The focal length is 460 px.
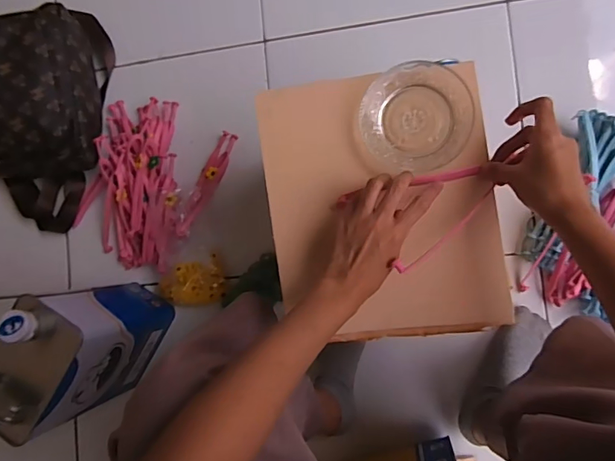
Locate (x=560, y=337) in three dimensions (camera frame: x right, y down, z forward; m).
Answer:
(0.301, 0.126, 0.535)

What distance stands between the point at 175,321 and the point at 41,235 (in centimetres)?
29.8

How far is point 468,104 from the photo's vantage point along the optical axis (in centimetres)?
46.0

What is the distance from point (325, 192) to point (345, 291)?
0.131 meters

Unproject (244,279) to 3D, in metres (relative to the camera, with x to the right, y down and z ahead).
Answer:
(-0.098, 0.078, 0.727)

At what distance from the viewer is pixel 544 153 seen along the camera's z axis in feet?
1.293

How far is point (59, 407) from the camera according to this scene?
1.900ft

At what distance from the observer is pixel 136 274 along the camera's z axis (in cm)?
80.3

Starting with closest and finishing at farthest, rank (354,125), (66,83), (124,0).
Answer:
1. (354,125)
2. (66,83)
3. (124,0)

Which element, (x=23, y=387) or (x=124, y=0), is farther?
(x=124, y=0)

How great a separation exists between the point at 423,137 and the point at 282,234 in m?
0.186

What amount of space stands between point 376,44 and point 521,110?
0.407 meters

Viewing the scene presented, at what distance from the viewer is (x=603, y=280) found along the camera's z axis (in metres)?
0.335

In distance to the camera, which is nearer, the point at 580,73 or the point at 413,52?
the point at 413,52

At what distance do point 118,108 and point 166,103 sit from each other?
9.0 centimetres

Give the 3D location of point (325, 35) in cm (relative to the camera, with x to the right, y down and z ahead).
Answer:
(3.2, -33.2, 77.0)

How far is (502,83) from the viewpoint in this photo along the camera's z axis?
0.721 m

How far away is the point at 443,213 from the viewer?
0.475m

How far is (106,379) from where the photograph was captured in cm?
66.2

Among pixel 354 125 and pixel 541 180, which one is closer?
pixel 541 180

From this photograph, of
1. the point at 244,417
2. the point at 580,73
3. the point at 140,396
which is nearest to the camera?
the point at 244,417

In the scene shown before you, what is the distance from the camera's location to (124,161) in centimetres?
73.4

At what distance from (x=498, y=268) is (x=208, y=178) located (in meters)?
0.488
